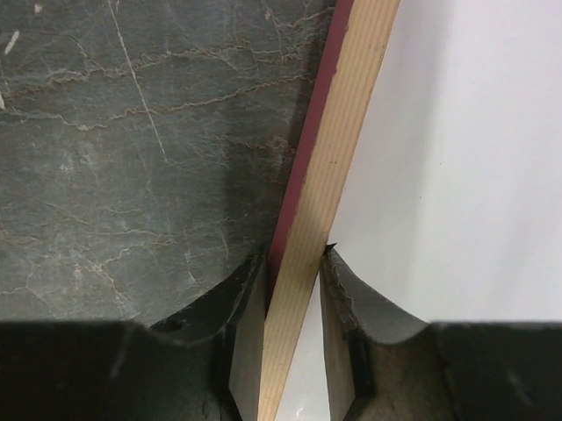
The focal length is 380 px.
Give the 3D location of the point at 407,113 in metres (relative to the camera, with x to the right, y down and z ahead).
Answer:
(0.051, -0.039, 0.151)

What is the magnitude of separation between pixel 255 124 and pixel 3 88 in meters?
0.080

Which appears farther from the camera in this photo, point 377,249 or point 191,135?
point 377,249

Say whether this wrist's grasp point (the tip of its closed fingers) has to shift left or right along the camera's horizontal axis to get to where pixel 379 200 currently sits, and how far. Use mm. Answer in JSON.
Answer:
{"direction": "right", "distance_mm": 37}

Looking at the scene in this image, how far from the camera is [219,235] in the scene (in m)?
0.149

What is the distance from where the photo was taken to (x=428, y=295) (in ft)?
0.583

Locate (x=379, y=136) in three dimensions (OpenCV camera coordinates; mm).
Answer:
(40, -30, 151)

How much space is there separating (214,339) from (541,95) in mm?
175

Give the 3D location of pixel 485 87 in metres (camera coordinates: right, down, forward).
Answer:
(0.086, -0.052, 0.155)

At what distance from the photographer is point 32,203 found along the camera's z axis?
0.133m

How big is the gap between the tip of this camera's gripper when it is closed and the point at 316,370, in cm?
6.4

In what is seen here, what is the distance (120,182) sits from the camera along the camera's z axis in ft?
0.449

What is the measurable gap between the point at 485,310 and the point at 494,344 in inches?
7.19

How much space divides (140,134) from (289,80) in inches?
2.22

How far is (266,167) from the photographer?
146 millimetres

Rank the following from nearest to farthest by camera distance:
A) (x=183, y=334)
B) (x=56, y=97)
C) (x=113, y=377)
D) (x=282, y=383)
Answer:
(x=113, y=377), (x=183, y=334), (x=56, y=97), (x=282, y=383)

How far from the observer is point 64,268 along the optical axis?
141mm

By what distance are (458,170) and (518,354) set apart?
0.147 m

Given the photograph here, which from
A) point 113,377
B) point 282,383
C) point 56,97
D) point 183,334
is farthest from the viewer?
point 282,383

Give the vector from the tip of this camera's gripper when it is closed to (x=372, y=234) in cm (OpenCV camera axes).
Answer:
(3.5, -0.7, 1.3)

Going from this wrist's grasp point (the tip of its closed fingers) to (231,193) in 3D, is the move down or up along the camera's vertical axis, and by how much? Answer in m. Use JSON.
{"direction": "up", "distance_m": 0.024}

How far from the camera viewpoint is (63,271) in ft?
0.462

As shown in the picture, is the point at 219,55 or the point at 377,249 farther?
the point at 377,249

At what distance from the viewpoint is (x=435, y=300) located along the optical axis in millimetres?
179

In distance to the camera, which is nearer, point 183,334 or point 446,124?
point 183,334

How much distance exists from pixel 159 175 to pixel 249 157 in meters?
0.033

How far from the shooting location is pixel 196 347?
46mm
